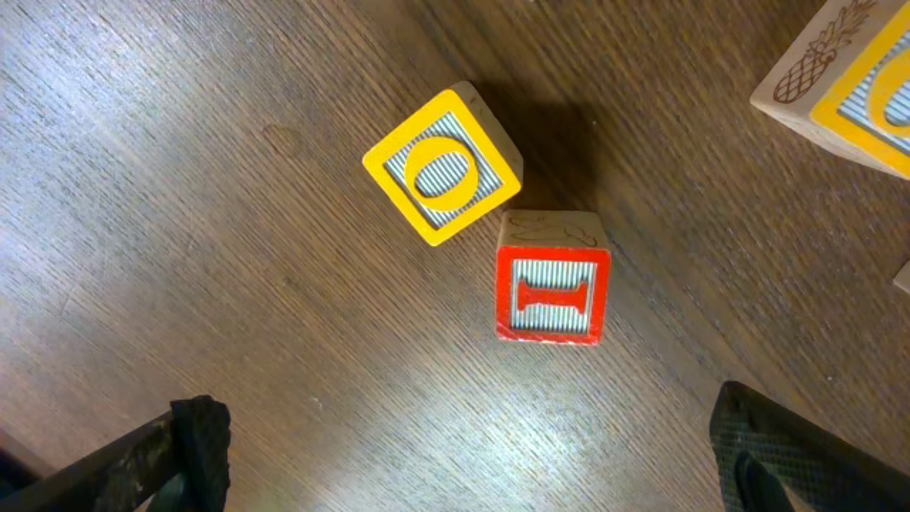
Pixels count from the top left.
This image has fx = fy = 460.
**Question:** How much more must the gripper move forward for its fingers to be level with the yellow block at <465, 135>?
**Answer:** 43 mm

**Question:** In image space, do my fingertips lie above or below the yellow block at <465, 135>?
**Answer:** below

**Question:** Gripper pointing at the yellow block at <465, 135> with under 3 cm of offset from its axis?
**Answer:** no

